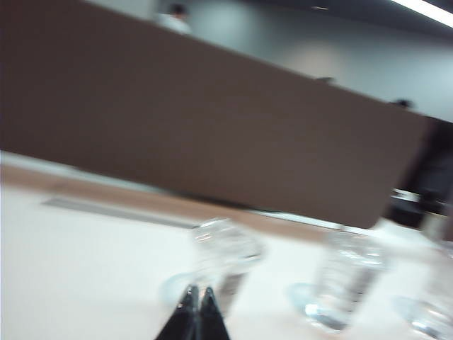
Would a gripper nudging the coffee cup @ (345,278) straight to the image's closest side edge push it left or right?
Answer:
right
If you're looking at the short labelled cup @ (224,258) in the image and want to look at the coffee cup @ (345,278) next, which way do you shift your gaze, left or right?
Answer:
right
